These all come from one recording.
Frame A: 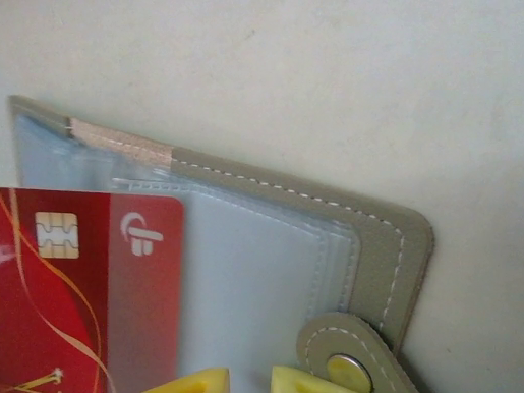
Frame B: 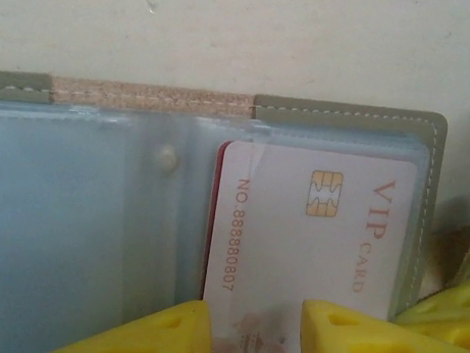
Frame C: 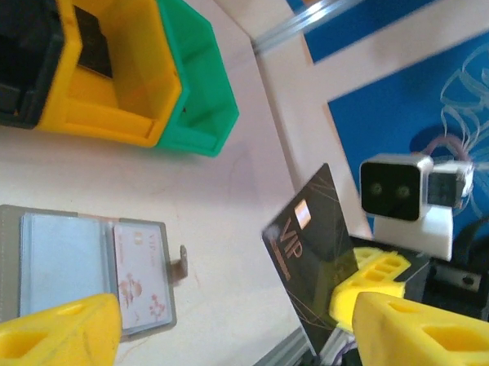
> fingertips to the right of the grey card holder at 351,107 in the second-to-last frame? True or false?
false
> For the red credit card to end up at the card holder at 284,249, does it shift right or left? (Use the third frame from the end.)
right
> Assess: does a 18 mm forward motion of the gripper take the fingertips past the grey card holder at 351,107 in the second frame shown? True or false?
false
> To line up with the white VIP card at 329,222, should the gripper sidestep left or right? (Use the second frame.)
right
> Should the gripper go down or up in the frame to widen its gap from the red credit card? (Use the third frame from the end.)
down
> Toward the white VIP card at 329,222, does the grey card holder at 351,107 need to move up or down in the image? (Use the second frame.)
down
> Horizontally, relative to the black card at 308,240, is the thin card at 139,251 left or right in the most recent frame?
left
